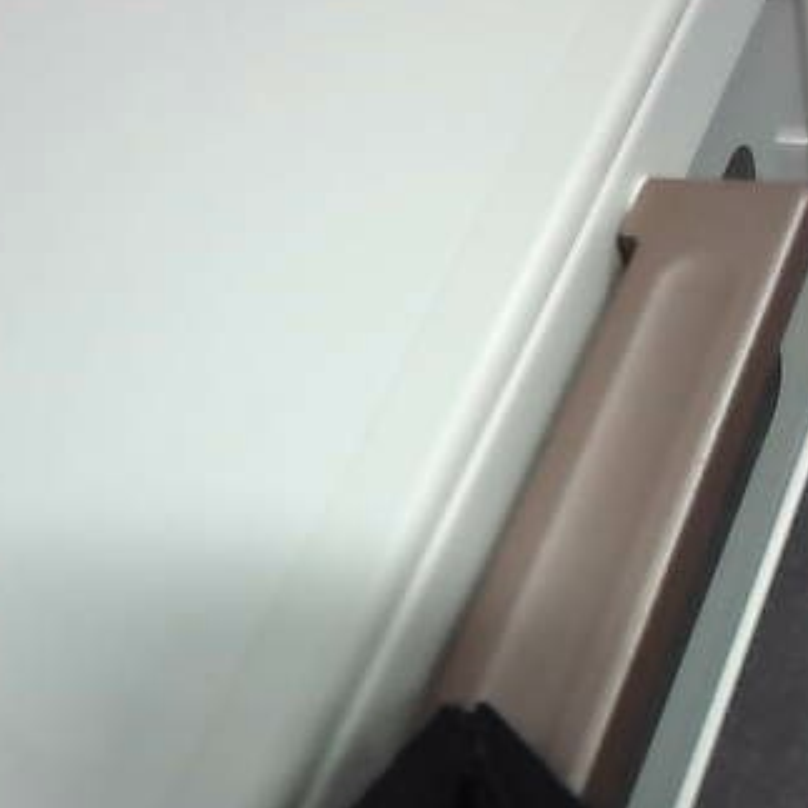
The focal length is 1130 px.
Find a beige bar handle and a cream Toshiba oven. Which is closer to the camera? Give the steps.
Beige bar handle: pixel (576, 624), depth: about 14.1 cm
Cream Toshiba oven: pixel (236, 343), depth: about 17.0 cm
Compare the depths: 14.1 < 17.0
Closer to the camera: beige bar handle
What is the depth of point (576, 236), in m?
0.162
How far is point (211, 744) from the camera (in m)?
0.137
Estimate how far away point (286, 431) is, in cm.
15.8
